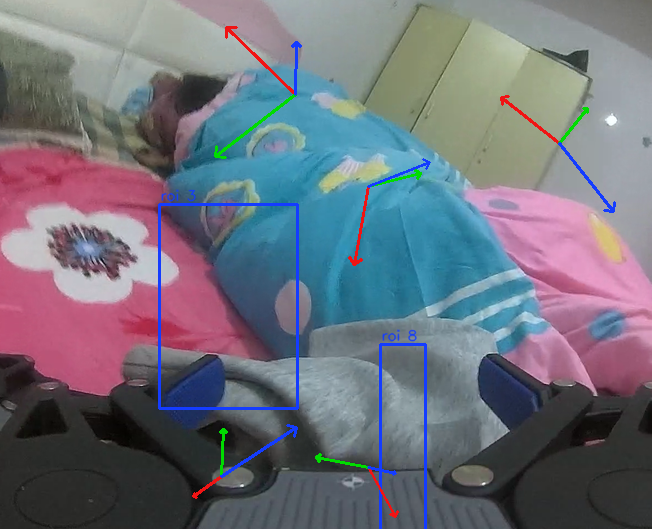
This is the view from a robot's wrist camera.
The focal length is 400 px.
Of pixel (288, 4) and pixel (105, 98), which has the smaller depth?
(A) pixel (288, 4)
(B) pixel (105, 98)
B

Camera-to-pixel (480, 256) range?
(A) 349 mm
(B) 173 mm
A

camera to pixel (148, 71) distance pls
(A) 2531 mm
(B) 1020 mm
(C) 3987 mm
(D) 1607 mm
B

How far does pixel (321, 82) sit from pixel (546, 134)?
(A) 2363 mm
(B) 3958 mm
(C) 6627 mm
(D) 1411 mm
D

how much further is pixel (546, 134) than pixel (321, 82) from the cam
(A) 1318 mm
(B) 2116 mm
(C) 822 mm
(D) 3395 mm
C

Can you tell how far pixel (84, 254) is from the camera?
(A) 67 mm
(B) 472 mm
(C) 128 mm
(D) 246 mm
B

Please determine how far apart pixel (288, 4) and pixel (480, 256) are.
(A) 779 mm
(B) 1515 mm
B

